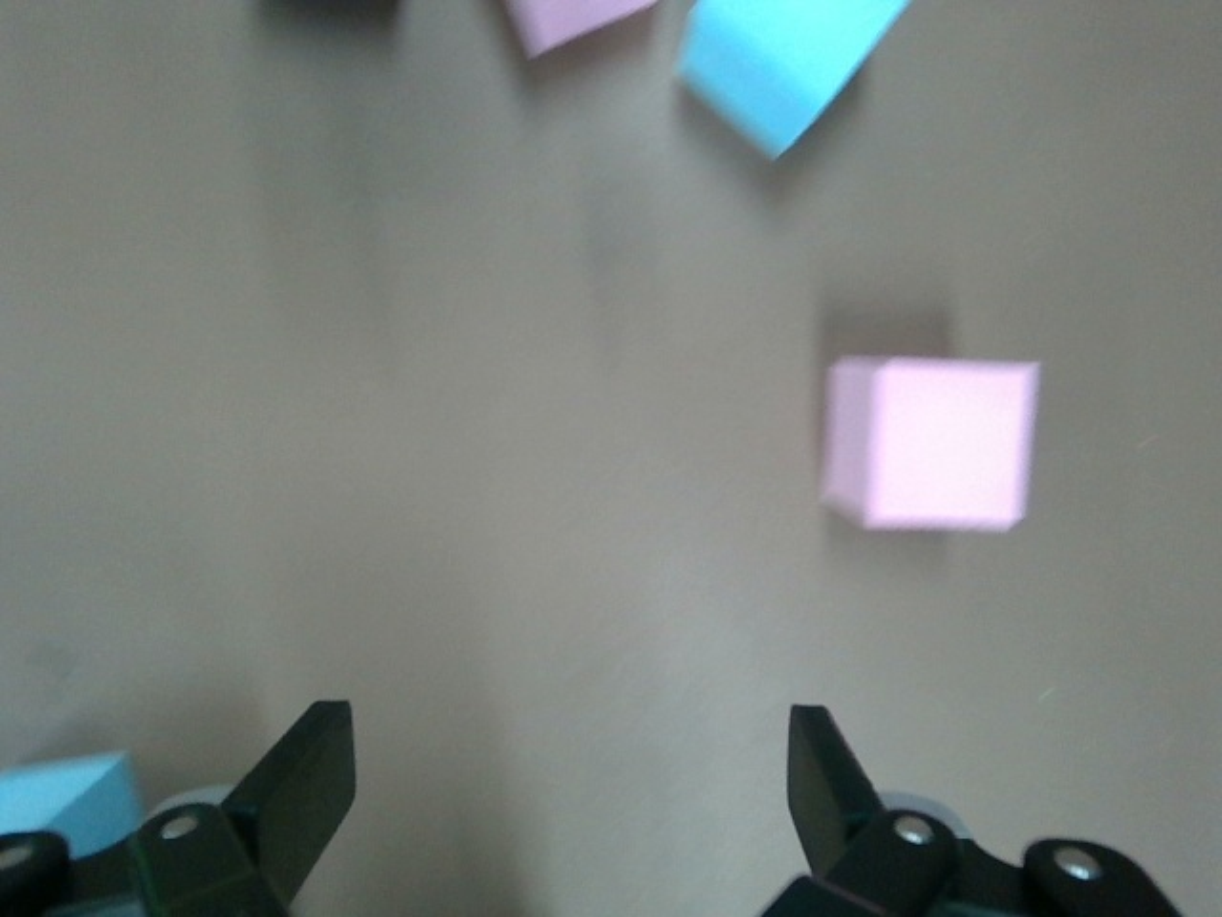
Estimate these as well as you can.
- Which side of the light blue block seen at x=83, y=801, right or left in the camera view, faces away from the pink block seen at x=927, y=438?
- Left
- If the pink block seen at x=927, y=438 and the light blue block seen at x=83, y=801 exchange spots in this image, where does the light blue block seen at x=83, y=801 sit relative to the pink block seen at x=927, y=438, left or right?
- Right
